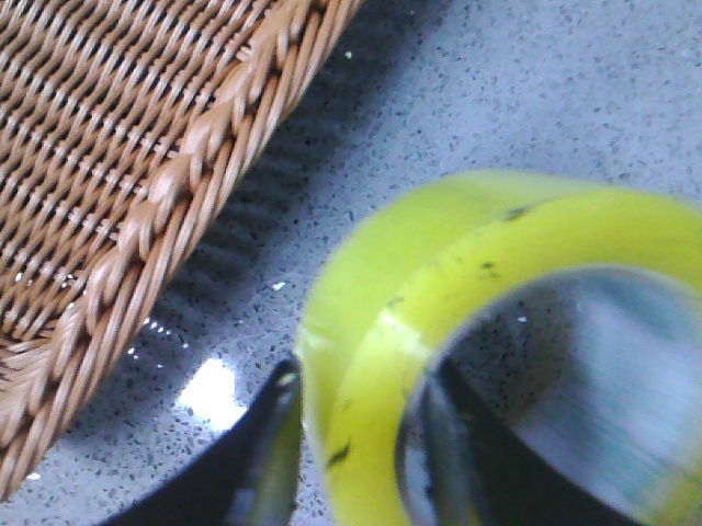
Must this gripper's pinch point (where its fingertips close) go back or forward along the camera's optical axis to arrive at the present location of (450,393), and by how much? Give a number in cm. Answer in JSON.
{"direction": "back", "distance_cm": 2.3}

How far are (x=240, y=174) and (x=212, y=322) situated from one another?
7.8 cm

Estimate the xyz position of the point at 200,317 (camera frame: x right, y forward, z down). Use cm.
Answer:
(-6.1, 21.2, 2.6)

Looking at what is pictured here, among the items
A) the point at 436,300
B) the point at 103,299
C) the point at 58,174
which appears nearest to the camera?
the point at 436,300

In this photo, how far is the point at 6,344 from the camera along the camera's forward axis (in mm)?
193

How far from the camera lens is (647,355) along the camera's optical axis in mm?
166

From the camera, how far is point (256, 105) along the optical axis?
15.7 centimetres

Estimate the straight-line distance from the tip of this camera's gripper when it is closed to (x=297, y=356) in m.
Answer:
0.016

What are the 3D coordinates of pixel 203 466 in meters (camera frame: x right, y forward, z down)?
(-0.022, 0.077, 0.030)

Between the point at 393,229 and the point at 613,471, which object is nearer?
the point at 393,229

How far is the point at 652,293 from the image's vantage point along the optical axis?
0.442ft

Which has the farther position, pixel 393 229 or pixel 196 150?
pixel 196 150

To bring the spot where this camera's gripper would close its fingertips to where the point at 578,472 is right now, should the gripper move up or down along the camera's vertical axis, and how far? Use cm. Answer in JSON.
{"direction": "down", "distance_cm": 4.0}

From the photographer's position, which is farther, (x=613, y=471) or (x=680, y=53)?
(x=680, y=53)

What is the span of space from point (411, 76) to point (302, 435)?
0.537 ft

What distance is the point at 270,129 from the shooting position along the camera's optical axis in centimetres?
15.9

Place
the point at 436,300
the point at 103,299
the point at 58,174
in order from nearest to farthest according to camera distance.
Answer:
1. the point at 436,300
2. the point at 103,299
3. the point at 58,174

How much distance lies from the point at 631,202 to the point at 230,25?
171 mm

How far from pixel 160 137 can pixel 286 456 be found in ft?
0.507

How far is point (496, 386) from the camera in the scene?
0.208 meters

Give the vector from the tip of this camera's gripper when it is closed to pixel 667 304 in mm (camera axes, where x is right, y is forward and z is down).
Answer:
(77, 18, -19)

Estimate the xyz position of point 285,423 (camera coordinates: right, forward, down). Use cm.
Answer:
(-1.2, 9.1, 2.9)

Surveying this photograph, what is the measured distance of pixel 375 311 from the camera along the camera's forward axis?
0.097 meters

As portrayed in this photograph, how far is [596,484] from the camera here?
16.6cm

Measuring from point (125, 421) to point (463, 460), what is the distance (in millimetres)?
171

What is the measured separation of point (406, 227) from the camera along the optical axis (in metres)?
0.111
